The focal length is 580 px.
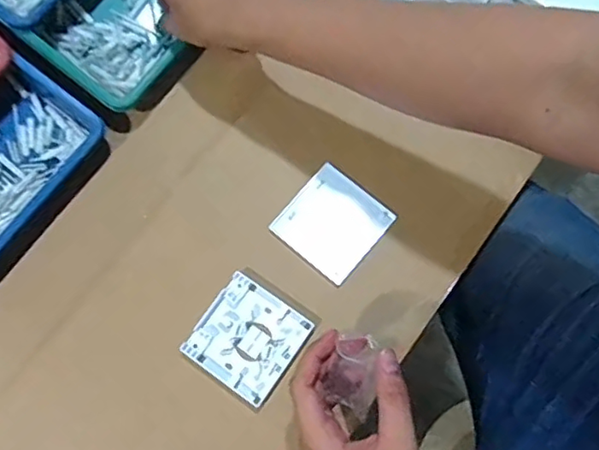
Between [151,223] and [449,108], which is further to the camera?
[151,223]

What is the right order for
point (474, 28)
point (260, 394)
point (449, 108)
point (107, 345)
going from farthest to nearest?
1. point (107, 345)
2. point (260, 394)
3. point (449, 108)
4. point (474, 28)

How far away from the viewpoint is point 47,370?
54.5 cm

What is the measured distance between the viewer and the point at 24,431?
1.724ft

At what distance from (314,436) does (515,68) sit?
10.61 inches

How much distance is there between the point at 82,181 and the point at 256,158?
6.77 inches

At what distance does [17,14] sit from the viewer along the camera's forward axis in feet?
1.765

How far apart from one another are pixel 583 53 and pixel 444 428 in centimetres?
100.3

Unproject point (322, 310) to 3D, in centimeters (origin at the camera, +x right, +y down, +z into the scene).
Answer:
(2.1, 7.8, 52.7)

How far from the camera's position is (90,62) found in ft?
1.875

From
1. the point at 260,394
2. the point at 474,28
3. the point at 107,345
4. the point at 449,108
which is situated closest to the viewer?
the point at 474,28

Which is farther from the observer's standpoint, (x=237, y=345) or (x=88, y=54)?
(x=88, y=54)

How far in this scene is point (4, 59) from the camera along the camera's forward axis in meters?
0.536

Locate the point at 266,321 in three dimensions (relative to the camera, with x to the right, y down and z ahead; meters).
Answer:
(-0.030, 0.087, 0.524)

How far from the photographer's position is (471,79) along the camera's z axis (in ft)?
1.247

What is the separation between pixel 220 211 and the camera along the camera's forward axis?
0.556 metres

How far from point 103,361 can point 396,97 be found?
366 millimetres

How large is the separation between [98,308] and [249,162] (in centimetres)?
20.3

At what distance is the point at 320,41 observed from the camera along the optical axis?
17.28 inches

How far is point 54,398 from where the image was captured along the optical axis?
540 millimetres

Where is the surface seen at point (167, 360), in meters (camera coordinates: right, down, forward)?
(-0.128, 0.131, 0.559)

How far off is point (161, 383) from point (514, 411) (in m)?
0.319

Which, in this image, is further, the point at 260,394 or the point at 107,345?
the point at 107,345
